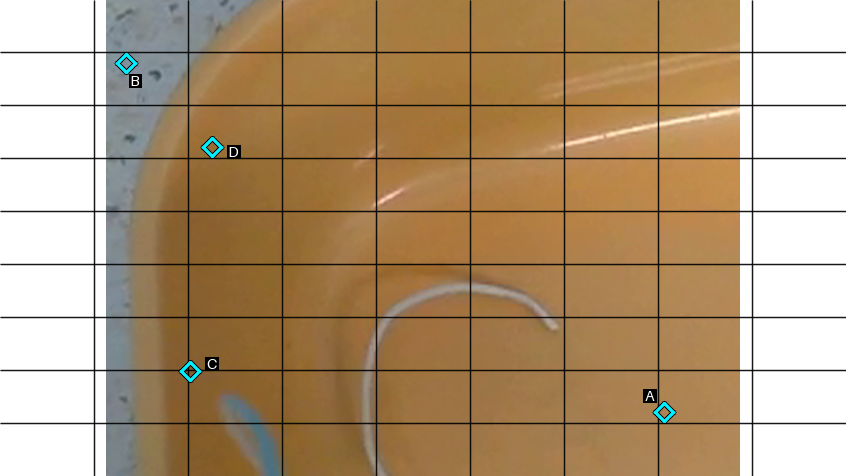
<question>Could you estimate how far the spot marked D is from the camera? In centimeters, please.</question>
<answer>approx. 15.9 cm</answer>
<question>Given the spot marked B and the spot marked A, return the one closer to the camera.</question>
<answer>the spot marked A</answer>
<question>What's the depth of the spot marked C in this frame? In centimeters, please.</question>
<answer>approx. 14.6 cm</answer>
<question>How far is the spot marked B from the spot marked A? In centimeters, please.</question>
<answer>approx. 15.8 cm</answer>
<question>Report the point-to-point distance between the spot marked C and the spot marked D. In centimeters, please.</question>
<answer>approx. 3.9 cm</answer>
